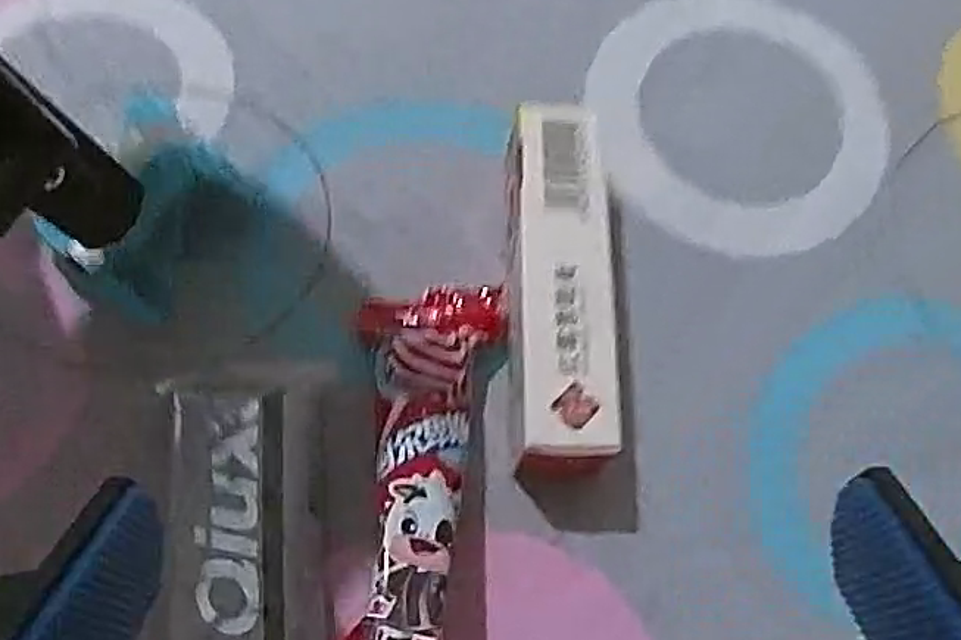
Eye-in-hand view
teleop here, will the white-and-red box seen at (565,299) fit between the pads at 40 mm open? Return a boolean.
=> True
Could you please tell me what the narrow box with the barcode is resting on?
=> A grey surface with colourful circles
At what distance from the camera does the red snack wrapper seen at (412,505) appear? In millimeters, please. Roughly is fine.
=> 202 mm.
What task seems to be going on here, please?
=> Picking up small packaged items
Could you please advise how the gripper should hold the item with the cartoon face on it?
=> Gently, so it isn't crushed
